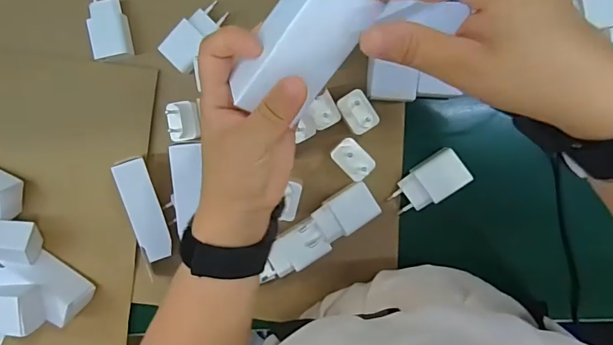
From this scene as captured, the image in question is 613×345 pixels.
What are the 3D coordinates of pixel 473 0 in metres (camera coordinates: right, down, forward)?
(0.072, -0.077, 0.199)

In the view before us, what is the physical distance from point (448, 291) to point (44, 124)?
1.514 feet

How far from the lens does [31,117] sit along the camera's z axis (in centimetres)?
47.8

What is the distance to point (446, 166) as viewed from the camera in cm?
44.8

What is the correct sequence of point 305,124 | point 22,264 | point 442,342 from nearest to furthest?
1. point 442,342
2. point 305,124
3. point 22,264

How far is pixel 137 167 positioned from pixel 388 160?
0.859 ft

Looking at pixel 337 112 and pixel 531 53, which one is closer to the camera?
pixel 531 53

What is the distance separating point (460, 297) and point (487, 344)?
0.436 ft

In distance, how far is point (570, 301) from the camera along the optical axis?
1.593 feet

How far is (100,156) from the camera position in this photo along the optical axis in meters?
0.482

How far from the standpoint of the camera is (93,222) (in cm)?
48.5

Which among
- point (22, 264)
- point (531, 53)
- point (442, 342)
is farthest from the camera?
point (22, 264)

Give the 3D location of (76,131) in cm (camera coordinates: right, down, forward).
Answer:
(-27.2, -4.9, 48.1)

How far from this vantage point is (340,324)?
0.951 feet

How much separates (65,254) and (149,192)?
0.144 meters

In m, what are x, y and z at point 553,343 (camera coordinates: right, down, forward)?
(0.120, 0.084, 0.238)

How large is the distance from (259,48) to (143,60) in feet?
0.932

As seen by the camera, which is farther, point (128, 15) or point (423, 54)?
point (128, 15)

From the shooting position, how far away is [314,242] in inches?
17.64

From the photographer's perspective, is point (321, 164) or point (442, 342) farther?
point (321, 164)

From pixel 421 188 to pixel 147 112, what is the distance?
303 mm

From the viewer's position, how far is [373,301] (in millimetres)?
376

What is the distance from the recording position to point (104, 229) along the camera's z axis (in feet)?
1.588
